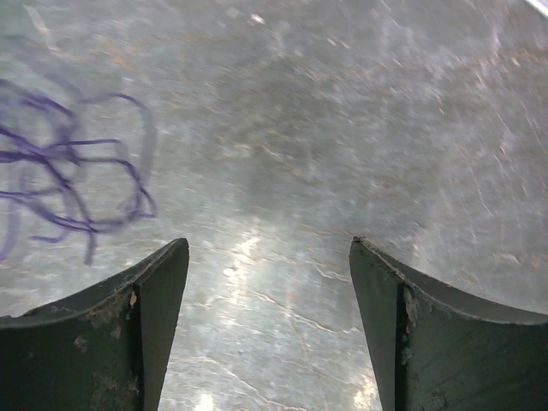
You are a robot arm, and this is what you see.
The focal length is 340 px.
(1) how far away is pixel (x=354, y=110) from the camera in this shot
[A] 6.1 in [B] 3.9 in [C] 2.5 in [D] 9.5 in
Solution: D
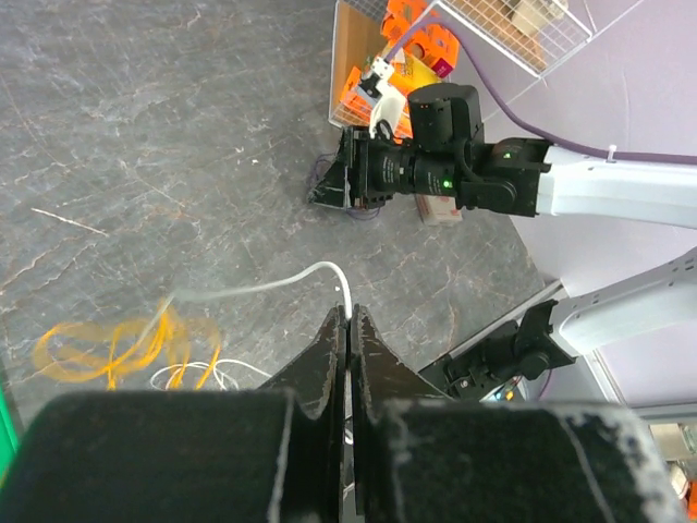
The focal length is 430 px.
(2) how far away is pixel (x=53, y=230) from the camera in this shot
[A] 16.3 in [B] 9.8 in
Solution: A
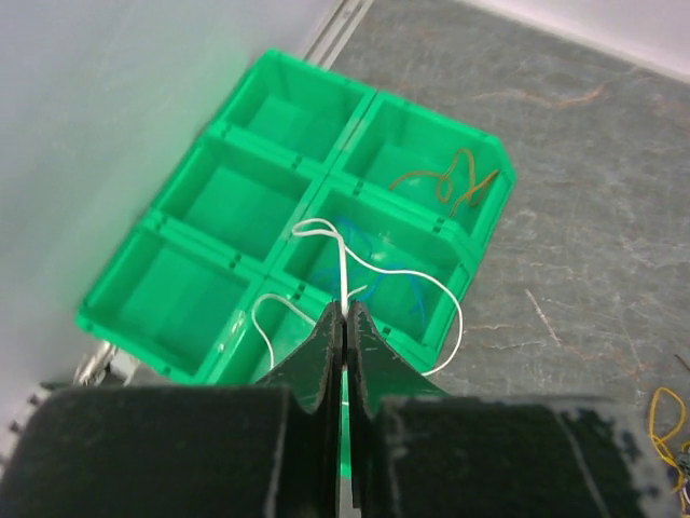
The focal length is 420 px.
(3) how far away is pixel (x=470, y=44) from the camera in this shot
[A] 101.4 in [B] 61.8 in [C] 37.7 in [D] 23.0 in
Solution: D
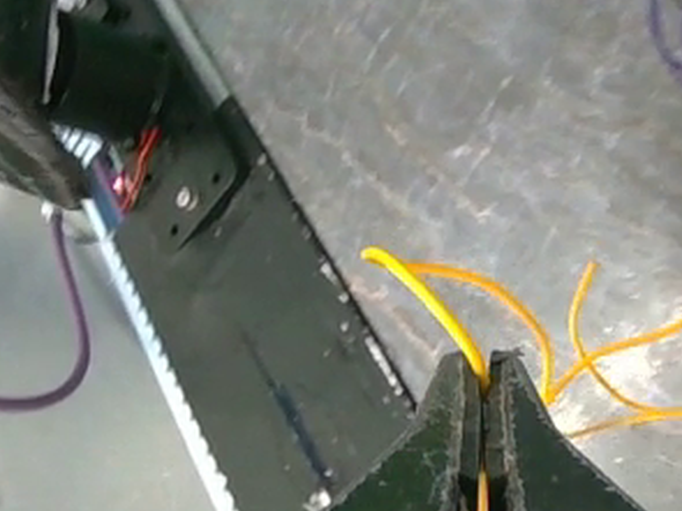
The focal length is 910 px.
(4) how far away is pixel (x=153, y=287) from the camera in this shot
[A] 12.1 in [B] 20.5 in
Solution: B
